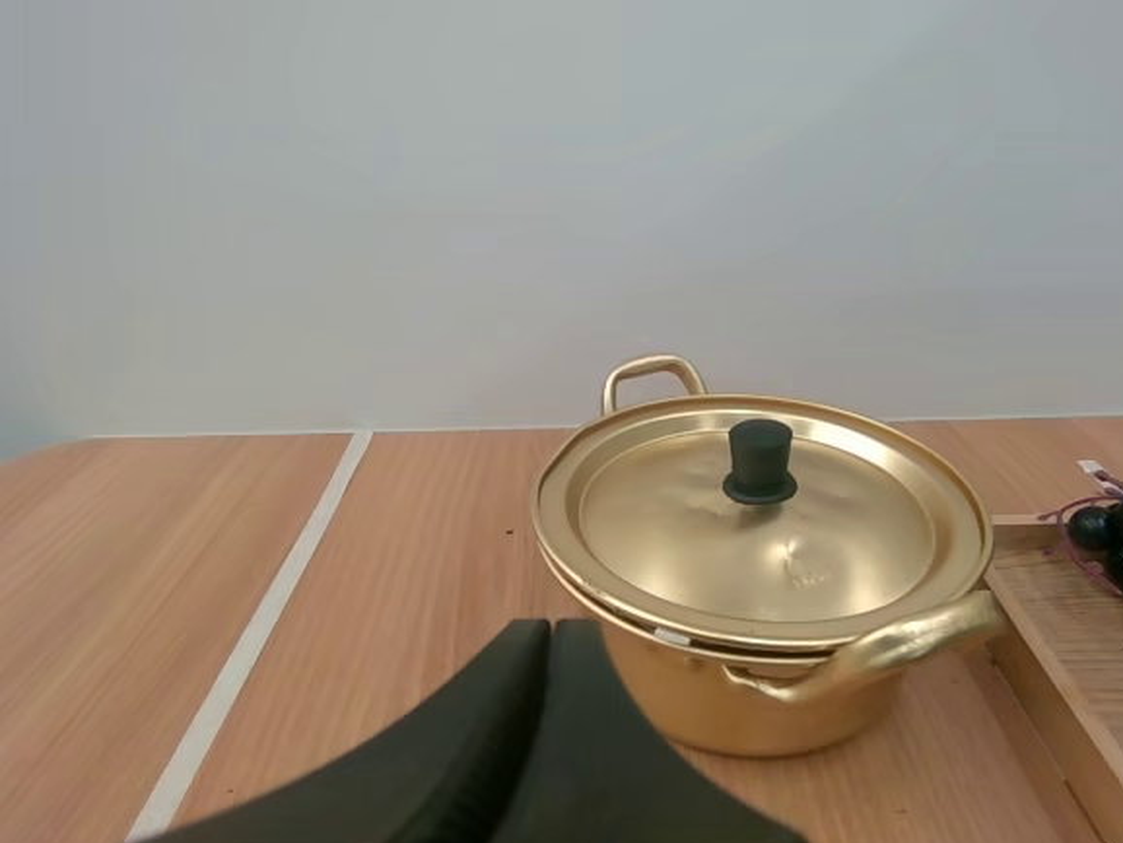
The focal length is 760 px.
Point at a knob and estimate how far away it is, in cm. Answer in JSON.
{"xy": [758, 461], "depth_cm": 27.6}
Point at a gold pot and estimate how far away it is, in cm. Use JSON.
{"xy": [748, 709], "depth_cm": 25.0}
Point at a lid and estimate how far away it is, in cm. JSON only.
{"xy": [661, 521], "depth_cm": 27.8}
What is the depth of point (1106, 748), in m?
0.248
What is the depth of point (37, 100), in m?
0.389
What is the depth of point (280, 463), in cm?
46.5
